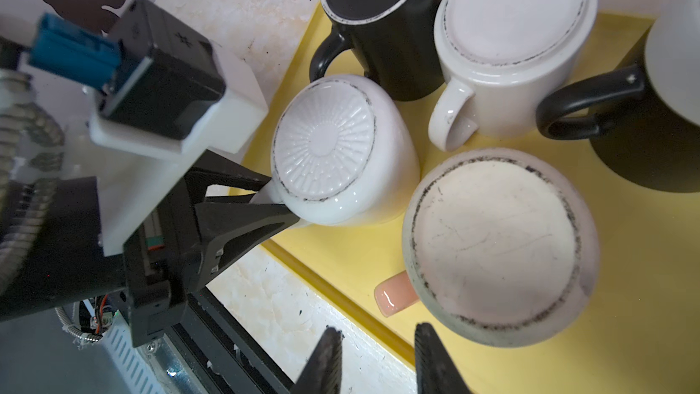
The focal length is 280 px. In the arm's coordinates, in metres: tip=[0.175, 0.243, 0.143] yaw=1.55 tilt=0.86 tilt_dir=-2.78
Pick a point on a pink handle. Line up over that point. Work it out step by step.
Pink handle: at (396, 295)
Going straight down, the gripper lands at: (444, 304)
Gap right in the image ≈ -0.018 m
Gap up in the image ≈ 0.009 m
Image right, in the arm's axes = (cos(yaw), sin(yaw)) = (cos(1.55), sin(1.55)) = (0.021, 1.000)
Image up, in the arm's axes = (-sin(yaw), cos(yaw)) = (-1.000, 0.021)
Move = gap right * image right + gap up * image up = -0.018 * (0.021, 1.000) + 0.009 * (-1.000, 0.021) = (-0.009, -0.018) m
Target = tip + move = (0.175, 0.243) + (-0.009, -0.018) = (0.166, 0.225) m
Distance to move = sqrt((-0.009)^2 + (-0.018)^2) = 0.02012 m
Lined up before moving (within 0.02 m)? 0.02012 >= 0.02, so no
